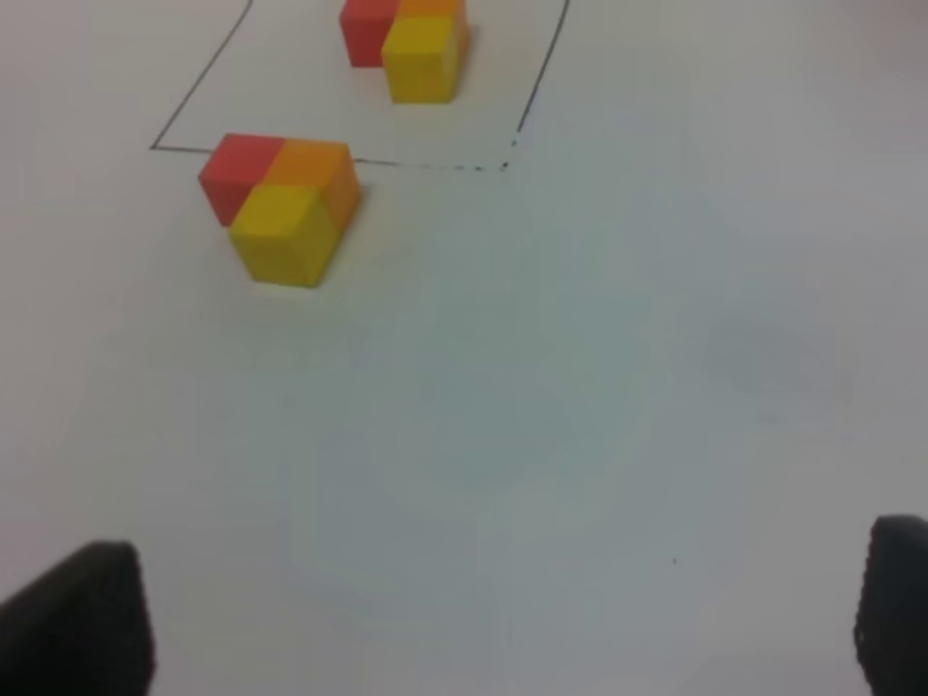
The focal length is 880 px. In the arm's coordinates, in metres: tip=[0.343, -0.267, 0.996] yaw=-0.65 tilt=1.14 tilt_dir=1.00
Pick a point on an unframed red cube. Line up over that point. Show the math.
Unframed red cube: pixel (239, 163)
Where the gripper would land: below the picture
Offset right in the picture: about -0.152 m
Offset up in the picture: about 0.368 m
Picture right, in the arm's axes = (cos(yaw), sin(yaw)) = (cos(-0.65), sin(-0.65)) = (0.796, -0.605)
Picture up, in the arm's axes = (-sin(yaw), cos(yaw)) = (0.605, 0.796)
Move = offset right * picture right + offset up * picture up = -0.152 * (0.796, -0.605) + 0.368 * (0.605, 0.796) = (0.102, 0.385) m
Goal = tip + move = (0.343, -0.267) + (0.102, 0.385) = (0.445, 0.118) m
Length of the move = sqrt(0.102^2 + 0.385^2) = 0.398 m
Lined up already (within 0.02 m)? 0.398 >= 0.02, so no
